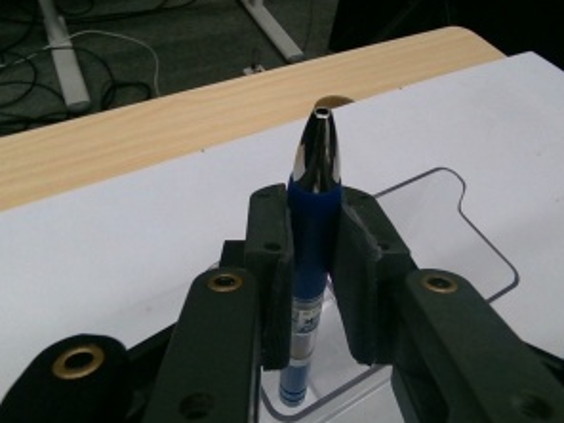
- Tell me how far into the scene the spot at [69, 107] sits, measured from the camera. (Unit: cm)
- 125.6cm.
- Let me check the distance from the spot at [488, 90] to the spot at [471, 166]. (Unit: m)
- 0.117m.
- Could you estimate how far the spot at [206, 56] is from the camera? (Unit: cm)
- 153.1cm.
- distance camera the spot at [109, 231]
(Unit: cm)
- 27.8cm.
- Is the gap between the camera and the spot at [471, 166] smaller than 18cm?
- No.
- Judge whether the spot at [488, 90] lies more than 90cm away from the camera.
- No.
